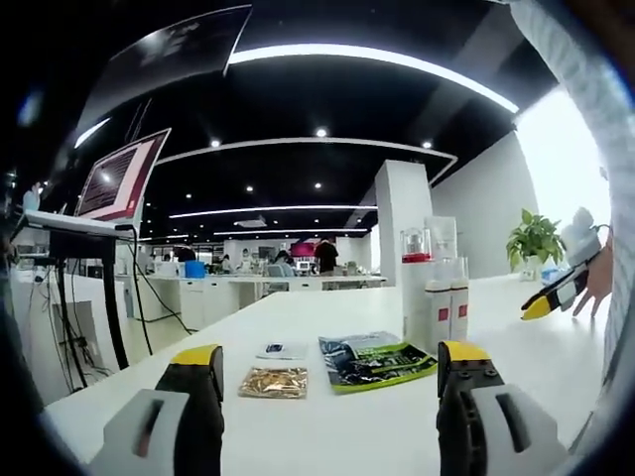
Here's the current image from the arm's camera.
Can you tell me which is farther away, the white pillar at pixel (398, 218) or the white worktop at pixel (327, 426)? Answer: white pillar
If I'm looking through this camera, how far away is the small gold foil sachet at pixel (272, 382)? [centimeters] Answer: 17.2
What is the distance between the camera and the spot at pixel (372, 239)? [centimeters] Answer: 464.7
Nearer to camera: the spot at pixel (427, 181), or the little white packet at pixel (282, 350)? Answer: little white packet at pixel (282, 350)
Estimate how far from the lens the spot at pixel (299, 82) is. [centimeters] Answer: 163.0
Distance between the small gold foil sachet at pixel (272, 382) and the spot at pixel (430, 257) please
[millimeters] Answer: 248
